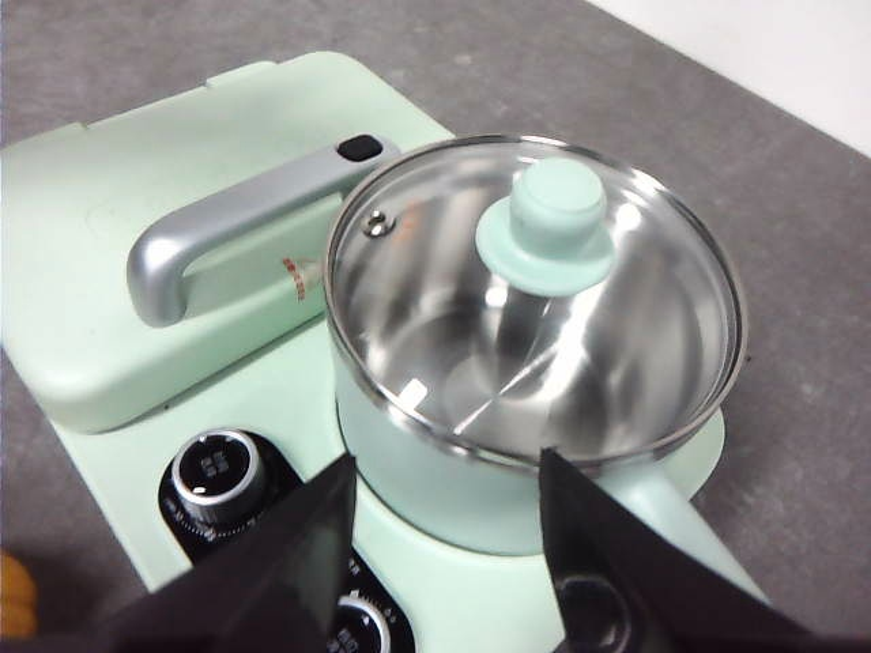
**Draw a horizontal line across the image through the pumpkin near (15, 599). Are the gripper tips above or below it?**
above

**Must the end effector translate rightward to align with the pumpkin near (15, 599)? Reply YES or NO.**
NO

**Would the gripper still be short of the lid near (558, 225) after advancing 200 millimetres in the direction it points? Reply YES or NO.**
NO

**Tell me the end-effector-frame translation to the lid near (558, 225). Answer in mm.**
right 35 millimetres, up 32 millimetres, forward 87 millimetres

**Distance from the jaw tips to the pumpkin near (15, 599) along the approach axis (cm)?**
8.3 centimetres

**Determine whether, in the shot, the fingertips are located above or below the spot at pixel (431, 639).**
above

